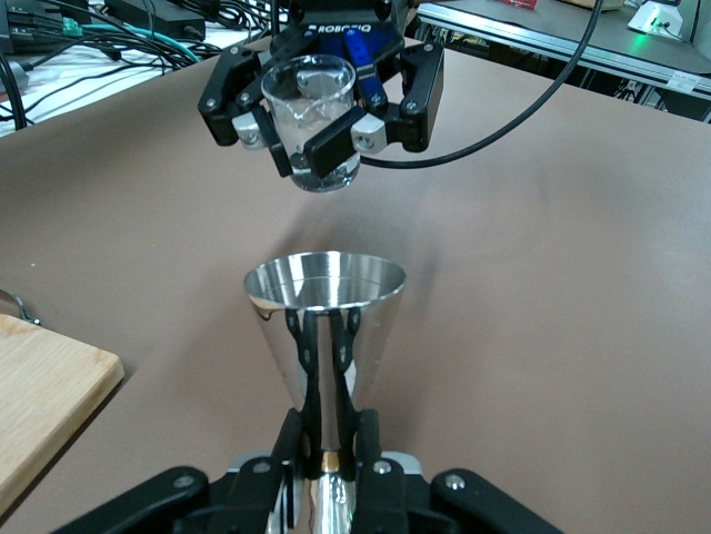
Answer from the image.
[request] Relative to the camera, is the point at (134, 175) nearer than the point at (591, 171)?
[reply] Yep
[request] In this picture, how far from the camera is the point at (174, 427) in meters?
[reply] 0.246 m
[request] Estimate how far from the lens the point at (452, 378) is. Give it in meters.
[reply] 0.308 m
[request] Identify whichever of the point at (324, 38) and the point at (101, 110) lies farther from the camera.
[reply] The point at (101, 110)
[request] Range to the point at (201, 462) in meters?
[reply] 0.235 m
[request] In three-dimensional space, how far apart are the point at (174, 427) and the point at (591, 171) in meters?
[reply] 0.639 m
